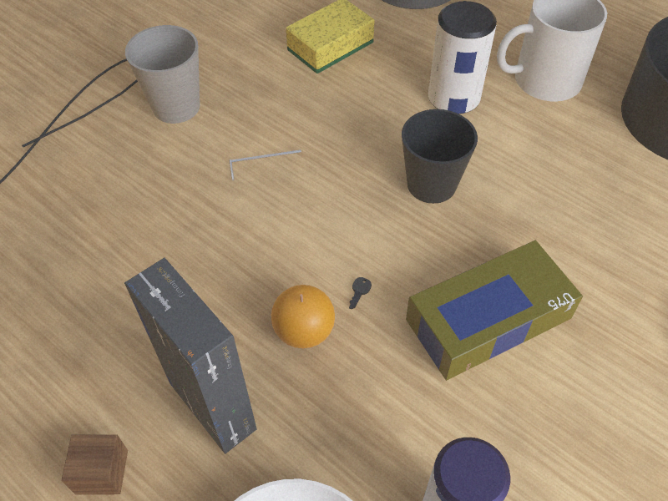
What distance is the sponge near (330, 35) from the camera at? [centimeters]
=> around 92.0 cm
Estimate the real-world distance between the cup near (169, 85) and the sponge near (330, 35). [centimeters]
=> around 22.6 cm
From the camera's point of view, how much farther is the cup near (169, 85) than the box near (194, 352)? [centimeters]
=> around 32.3 cm
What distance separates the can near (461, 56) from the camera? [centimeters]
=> around 81.1 cm
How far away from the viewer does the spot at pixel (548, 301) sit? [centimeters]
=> around 67.7 cm
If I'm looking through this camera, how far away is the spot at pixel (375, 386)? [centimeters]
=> around 67.6 cm
